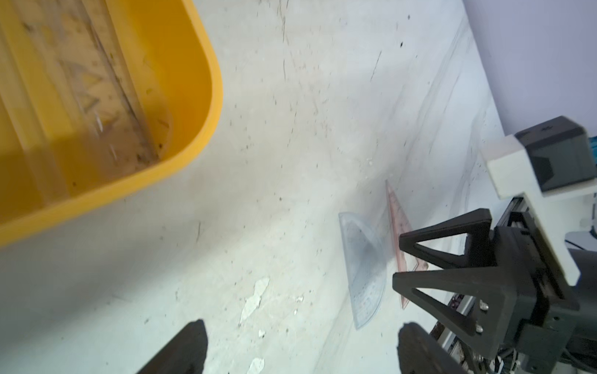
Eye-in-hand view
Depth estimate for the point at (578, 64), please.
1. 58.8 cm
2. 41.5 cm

2

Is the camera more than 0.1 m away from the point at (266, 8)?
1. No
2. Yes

2

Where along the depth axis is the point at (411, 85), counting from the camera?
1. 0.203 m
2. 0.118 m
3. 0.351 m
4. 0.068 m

3

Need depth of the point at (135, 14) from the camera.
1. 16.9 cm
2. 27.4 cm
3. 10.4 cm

1

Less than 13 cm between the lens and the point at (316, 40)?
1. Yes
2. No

2

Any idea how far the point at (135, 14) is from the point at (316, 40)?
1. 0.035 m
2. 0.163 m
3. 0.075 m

2

